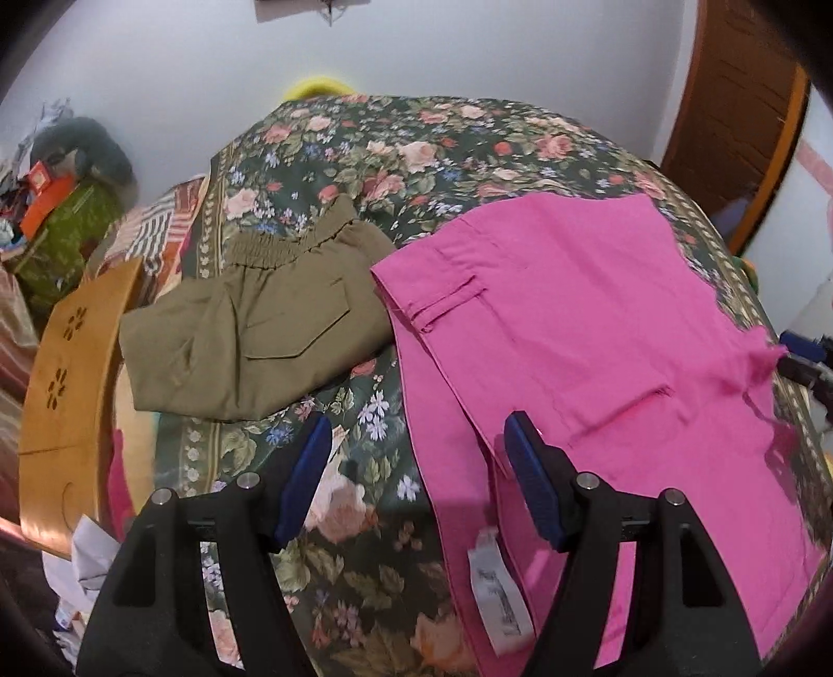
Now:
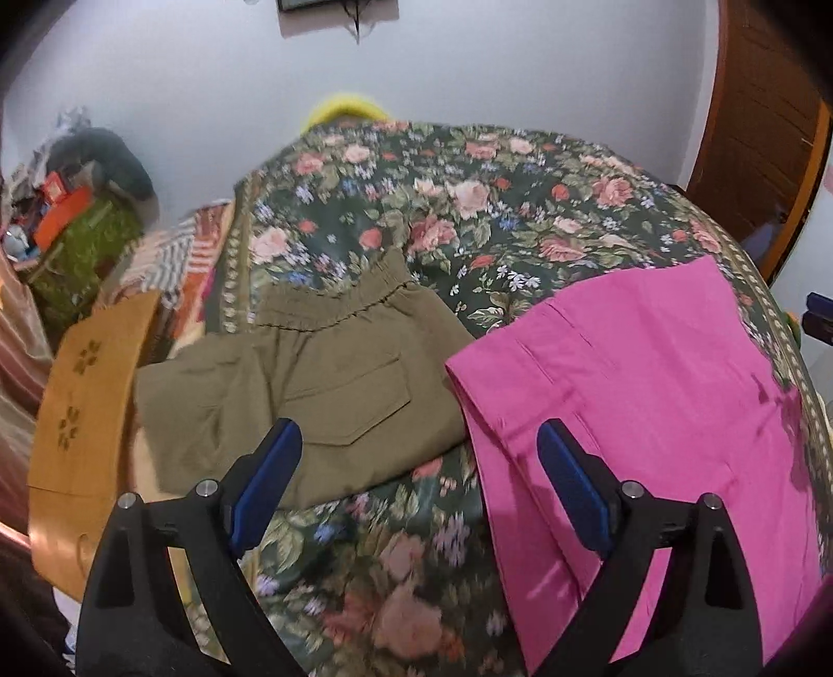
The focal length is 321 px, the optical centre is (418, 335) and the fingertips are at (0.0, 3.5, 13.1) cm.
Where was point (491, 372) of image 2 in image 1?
[406, 271]
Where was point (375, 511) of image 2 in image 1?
[319, 412]
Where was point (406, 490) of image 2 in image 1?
[345, 389]
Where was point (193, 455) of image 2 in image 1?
[167, 377]
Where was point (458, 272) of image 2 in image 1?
[399, 212]
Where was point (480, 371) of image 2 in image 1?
[398, 271]
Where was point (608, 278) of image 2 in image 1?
[522, 199]
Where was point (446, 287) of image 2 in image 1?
[389, 225]
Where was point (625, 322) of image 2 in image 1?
[533, 231]
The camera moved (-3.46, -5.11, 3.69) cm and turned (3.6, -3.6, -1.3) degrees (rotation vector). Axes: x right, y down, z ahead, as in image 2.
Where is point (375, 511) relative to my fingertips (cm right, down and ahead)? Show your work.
Match in image 1: (319, 412)
Lens distortion: too large to triangulate
Estimated depth ≈ 20.7 cm
Right of the camera ≈ -3.1 cm
Down from the camera ≈ 12.8 cm
From the fingertips = (right, down, depth) - fingertips = (-3.1, 12.8, 20.7) - (0.0, 3.5, 13.1) = (-3.1, 9.3, 7.6) cm
Would the fingertips close on that exact spot? no
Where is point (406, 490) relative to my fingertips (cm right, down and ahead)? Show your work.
Match in image 1: (345, 389)
Lens distortion: too large to triangulate
Estimated depth ≈ 20.5 cm
Right of the camera ≈ -0.8 cm
Down from the camera ≈ 10.8 cm
From the fingertips = (right, down, depth) - fingertips = (-0.8, 10.8, 20.5) - (0.0, 3.5, 13.1) = (-0.8, 7.3, 7.4) cm
Would the fingertips close on that exact spot? no
